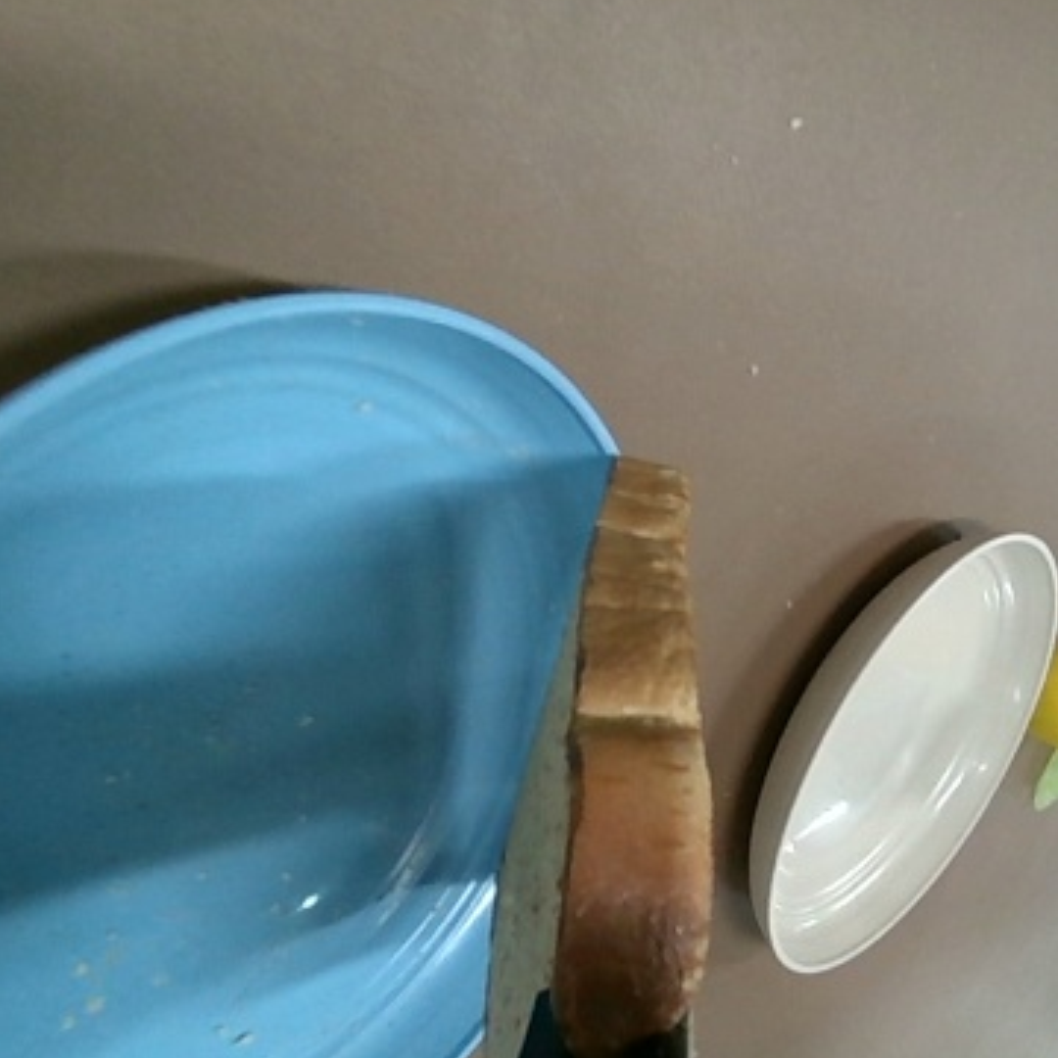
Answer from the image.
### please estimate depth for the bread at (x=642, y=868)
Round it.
13 centimetres

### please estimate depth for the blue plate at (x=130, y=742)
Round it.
21 centimetres

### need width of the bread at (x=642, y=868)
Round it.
2 centimetres

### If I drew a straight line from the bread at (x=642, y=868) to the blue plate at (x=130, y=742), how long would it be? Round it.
13 centimetres

